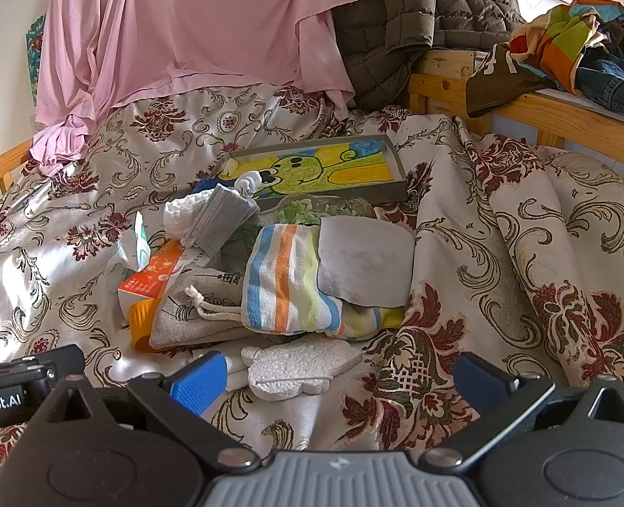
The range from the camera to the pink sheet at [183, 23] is 0.961 metres.
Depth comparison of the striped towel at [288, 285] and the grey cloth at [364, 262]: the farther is the grey cloth.
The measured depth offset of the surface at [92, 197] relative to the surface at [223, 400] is 0.378 metres.
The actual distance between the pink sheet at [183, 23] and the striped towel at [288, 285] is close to 1.131 metres.
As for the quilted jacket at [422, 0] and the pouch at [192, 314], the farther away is the quilted jacket.
